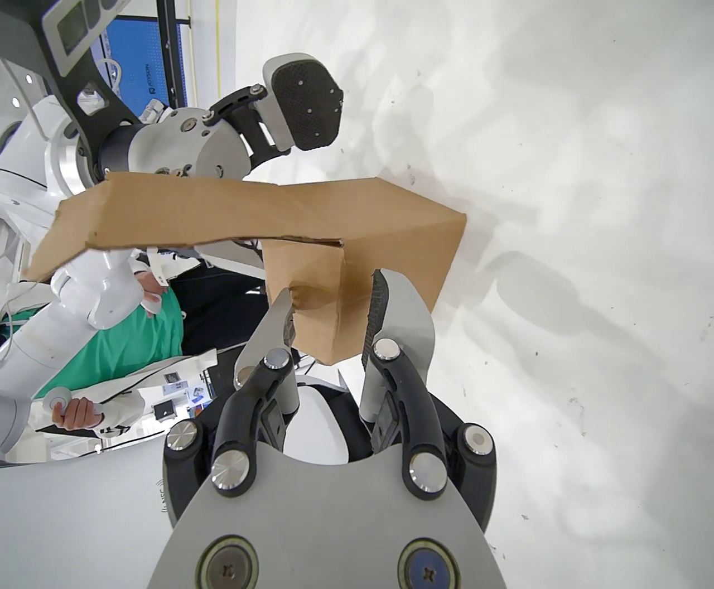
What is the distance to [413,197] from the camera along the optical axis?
0.518 feet

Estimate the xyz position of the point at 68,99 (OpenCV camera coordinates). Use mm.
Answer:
(-146, -112, 140)

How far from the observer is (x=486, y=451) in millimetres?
67

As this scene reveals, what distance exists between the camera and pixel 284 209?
12.2 cm

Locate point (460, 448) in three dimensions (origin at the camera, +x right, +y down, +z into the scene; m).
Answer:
(0.033, 0.039, 0.067)

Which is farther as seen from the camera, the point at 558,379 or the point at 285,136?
the point at 285,136

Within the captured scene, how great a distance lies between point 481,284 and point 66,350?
0.608 meters

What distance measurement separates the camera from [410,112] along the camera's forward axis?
0.152 m

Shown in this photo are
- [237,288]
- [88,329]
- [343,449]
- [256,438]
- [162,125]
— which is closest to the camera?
[256,438]

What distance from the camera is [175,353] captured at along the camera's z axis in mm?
816

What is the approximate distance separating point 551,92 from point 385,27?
113 mm

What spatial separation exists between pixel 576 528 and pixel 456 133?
0.693 ft

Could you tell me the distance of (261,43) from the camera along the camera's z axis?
0.299 m

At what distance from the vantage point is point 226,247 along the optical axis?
14.0 centimetres

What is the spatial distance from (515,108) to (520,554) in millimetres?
254

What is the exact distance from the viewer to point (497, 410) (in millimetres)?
151

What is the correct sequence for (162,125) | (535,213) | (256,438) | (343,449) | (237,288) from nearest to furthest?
(256,438), (535,213), (162,125), (343,449), (237,288)

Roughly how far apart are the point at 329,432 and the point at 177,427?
369mm

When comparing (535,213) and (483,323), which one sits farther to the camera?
(483,323)

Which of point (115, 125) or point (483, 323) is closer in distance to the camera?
point (483, 323)

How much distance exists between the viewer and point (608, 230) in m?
0.088

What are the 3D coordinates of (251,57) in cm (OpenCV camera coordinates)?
(-10.3, -31.5, 33.5)

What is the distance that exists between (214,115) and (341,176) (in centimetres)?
11.0
